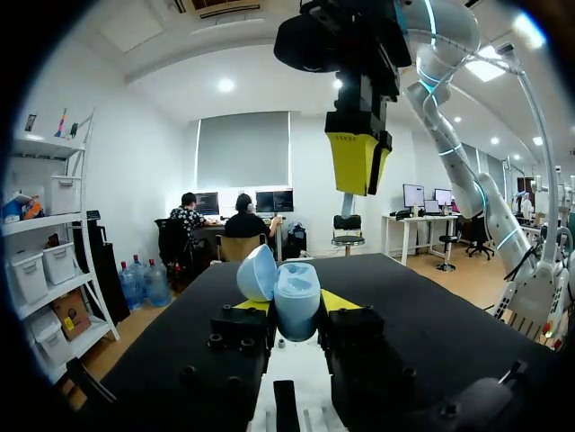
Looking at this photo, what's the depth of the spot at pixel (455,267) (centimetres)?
About 187.3cm.
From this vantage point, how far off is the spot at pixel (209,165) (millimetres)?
Roughly 2675mm.
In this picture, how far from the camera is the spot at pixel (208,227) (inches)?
Estimated at 86.1in.
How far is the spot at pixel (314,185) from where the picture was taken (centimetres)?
Maybe 281.2cm.
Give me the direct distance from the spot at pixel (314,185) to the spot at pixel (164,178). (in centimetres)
Around 224.6cm.
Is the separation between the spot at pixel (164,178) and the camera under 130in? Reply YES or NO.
YES.
